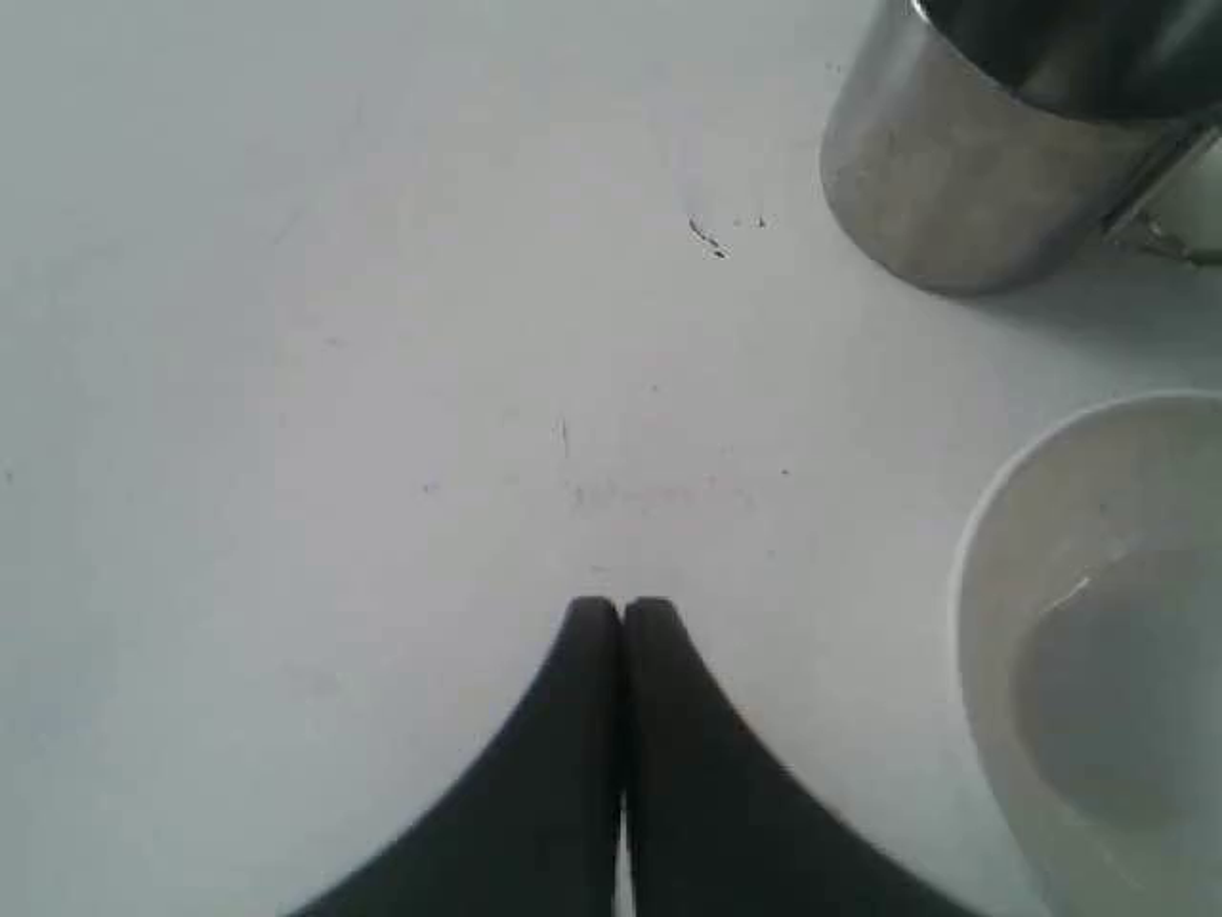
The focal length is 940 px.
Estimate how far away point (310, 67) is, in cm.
28.0
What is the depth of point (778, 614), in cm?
22.2
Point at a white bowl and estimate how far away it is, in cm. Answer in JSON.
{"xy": [1100, 652], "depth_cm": 22.3}
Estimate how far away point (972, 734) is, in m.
0.212
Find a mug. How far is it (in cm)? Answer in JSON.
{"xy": [991, 132], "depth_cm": 19.7}
